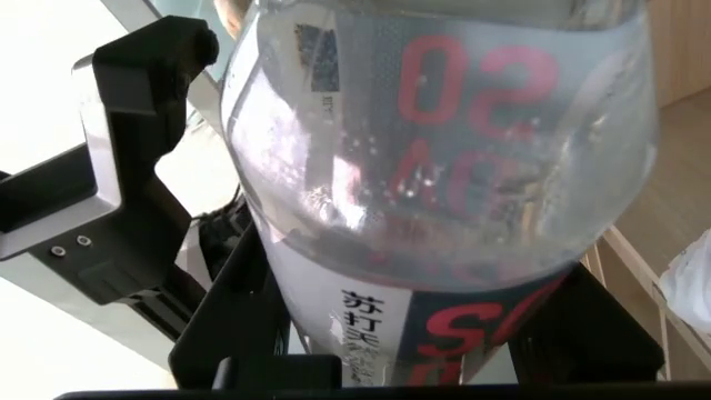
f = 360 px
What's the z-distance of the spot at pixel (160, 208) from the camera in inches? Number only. 8.2
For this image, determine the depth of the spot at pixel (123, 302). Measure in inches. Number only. 8.7
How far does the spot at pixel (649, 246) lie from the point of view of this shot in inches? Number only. 22.9
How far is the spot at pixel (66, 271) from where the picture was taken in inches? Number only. 7.8
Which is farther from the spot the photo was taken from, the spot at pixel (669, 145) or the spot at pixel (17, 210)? spot at pixel (669, 145)
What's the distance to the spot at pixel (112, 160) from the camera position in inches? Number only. 6.4
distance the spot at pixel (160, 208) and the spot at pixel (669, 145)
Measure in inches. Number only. 34.2
